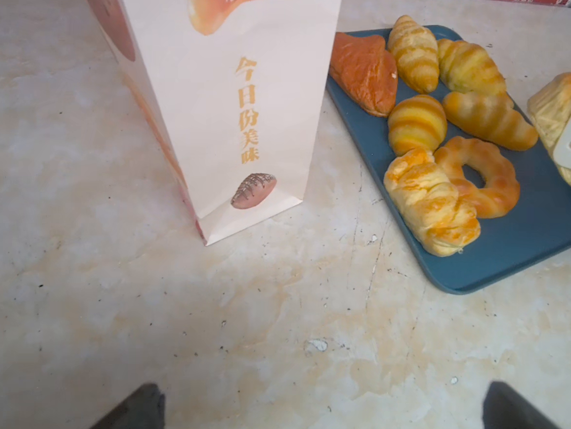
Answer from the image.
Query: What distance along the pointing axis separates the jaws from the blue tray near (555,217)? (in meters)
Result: 0.297 m
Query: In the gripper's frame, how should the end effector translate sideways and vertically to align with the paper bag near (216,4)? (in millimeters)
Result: 48 mm left, then 101 mm up
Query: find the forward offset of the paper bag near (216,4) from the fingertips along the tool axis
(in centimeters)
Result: 11.8 cm
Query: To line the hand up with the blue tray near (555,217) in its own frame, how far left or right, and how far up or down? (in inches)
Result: 11.4 in right, then 3.8 in down
